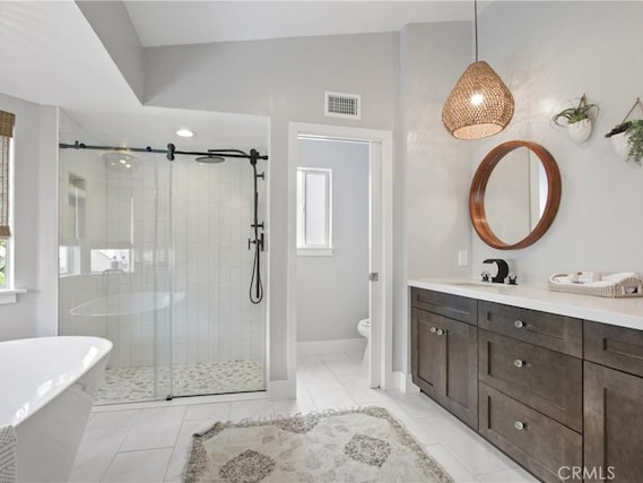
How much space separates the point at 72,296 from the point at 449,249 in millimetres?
2959

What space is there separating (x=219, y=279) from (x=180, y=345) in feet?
2.20

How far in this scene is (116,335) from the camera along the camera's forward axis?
2744 mm

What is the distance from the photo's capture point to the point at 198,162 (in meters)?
3.00

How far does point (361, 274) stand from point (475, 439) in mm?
2062

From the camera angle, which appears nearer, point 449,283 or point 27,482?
point 27,482

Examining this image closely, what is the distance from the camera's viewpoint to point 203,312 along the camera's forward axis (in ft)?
10.3

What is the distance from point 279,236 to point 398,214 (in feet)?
3.23

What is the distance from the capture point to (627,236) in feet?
5.83

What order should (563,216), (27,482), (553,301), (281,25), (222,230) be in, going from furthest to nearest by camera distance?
(222,230), (281,25), (563,216), (553,301), (27,482)

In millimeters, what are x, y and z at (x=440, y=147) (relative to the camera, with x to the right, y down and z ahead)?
(966, -765, 2789)

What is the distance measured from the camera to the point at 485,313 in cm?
197

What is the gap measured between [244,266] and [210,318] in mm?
581

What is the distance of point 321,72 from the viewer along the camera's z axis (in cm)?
270

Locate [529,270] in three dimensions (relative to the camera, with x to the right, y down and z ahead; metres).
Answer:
(1.42, 0.20, 2.36)

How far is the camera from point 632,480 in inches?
48.6

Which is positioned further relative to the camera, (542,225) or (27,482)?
(542,225)

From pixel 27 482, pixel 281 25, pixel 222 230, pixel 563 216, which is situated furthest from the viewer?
pixel 222 230

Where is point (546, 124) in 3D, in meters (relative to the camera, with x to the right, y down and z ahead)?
(1.47, -0.76, 2.25)

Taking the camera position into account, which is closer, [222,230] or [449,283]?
[449,283]

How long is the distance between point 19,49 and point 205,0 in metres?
1.05

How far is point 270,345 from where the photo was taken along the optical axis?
2.57 meters

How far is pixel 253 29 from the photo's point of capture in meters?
2.49
